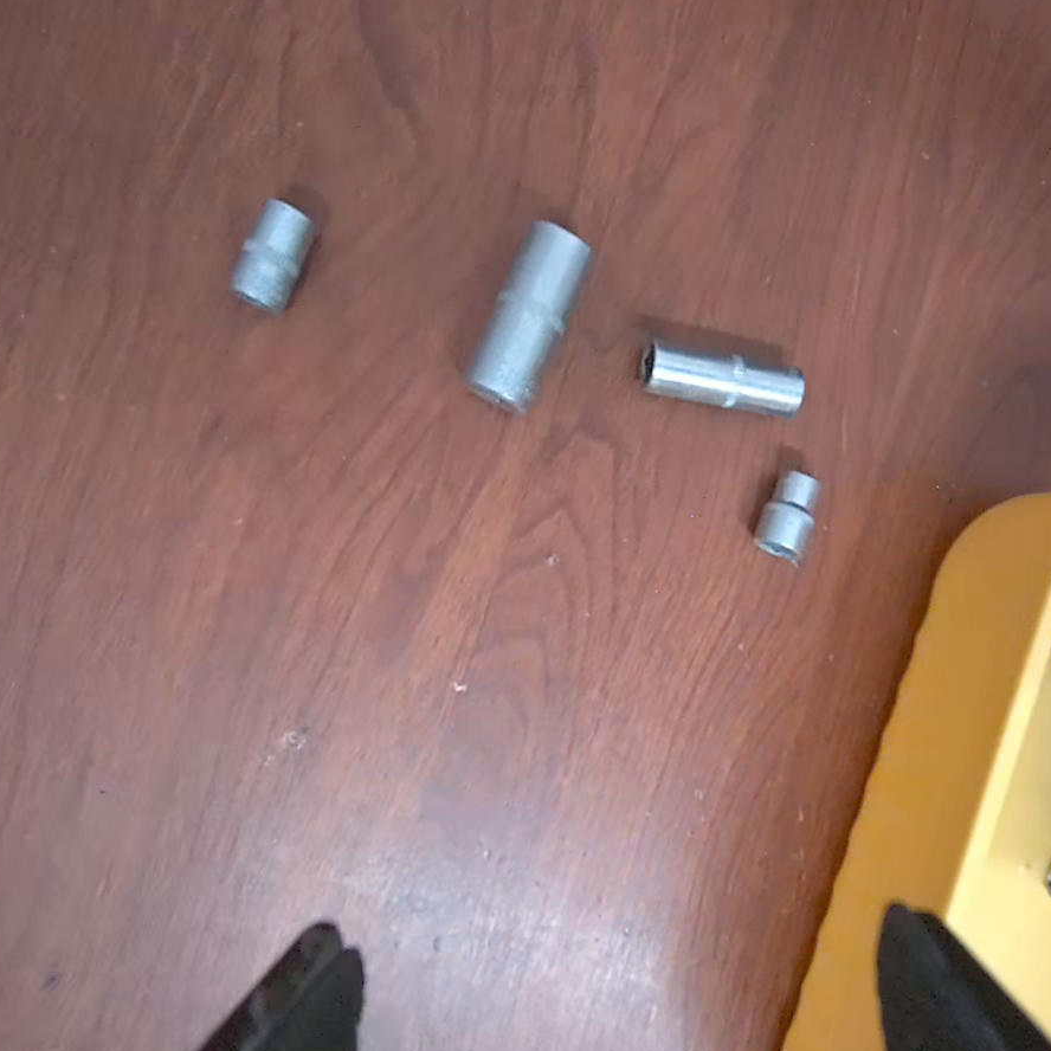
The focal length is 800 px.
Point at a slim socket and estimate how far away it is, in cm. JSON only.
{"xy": [711, 378], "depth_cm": 23.0}
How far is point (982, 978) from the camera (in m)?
0.079
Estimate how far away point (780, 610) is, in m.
0.252
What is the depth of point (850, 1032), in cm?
21.8
